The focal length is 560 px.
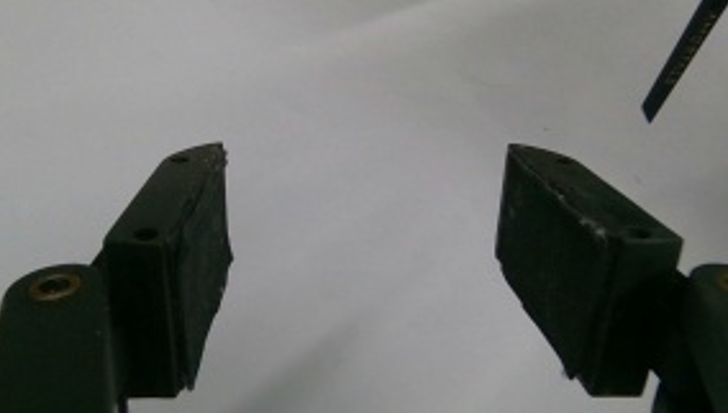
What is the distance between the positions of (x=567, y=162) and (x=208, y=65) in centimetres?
14.2

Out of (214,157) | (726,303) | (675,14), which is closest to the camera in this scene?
(726,303)

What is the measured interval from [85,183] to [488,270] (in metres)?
0.129

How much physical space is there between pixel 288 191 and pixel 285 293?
0.037 meters

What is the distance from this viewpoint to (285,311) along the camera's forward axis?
0.510ft

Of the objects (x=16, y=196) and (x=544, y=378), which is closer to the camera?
(x=16, y=196)

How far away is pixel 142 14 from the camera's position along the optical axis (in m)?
0.204

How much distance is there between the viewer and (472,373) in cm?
16.5

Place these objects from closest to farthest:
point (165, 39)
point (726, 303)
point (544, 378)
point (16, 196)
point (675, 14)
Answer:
point (726, 303), point (16, 196), point (544, 378), point (165, 39), point (675, 14)

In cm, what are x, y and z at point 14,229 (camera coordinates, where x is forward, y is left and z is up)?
(14.1, 9.3, -0.6)

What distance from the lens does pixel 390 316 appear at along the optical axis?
0.545ft

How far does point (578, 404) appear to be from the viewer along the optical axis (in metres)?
0.171

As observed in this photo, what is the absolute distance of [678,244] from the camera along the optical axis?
0.257ft

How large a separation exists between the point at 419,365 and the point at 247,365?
0.049m

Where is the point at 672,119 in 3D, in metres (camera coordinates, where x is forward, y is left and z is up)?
(0.284, -0.153, 0.043)

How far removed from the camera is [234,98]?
0.194 meters

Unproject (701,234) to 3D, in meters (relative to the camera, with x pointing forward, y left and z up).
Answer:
(0.238, -0.138, -0.011)

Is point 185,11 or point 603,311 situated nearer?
point 603,311

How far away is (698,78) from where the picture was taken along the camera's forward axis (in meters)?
0.318

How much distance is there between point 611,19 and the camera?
32.6cm

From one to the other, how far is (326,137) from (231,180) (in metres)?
0.041

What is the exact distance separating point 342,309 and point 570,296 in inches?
3.31

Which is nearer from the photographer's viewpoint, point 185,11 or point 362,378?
point 362,378
